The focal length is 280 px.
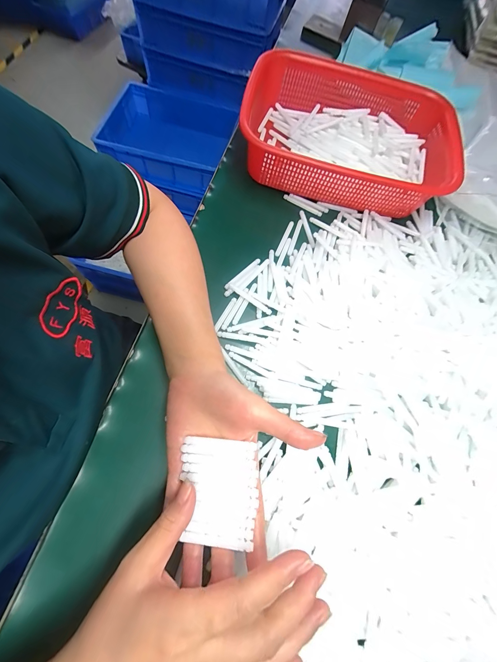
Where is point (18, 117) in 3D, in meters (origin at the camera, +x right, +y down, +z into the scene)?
(-0.150, -0.138, 0.169)

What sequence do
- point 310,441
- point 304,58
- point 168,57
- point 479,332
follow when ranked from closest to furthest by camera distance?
1. point 310,441
2. point 479,332
3. point 304,58
4. point 168,57

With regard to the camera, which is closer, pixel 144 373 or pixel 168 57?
pixel 144 373

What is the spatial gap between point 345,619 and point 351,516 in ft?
0.233

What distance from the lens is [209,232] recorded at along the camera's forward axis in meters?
0.458

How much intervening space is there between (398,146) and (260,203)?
0.709 feet

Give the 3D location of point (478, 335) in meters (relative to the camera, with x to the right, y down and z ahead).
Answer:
(0.252, 0.004, 0.320)

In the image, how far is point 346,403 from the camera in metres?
0.299

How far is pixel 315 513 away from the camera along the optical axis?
0.258 metres

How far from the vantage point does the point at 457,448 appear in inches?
11.37

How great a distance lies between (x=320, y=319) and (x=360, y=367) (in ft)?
0.215

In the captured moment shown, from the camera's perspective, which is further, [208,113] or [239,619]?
[208,113]

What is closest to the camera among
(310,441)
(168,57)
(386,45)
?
(310,441)

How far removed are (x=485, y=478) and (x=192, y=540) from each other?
0.273 m

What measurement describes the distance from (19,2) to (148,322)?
2.041m

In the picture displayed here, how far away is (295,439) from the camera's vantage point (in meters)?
0.206

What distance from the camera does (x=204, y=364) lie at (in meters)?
0.240

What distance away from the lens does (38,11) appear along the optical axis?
1231mm

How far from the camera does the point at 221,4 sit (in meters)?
0.636

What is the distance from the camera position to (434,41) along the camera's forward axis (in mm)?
481

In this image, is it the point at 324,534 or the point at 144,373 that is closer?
the point at 324,534

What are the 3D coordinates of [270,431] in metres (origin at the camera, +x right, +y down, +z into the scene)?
(0.015, 0.074, 0.210)

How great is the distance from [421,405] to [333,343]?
0.110 m
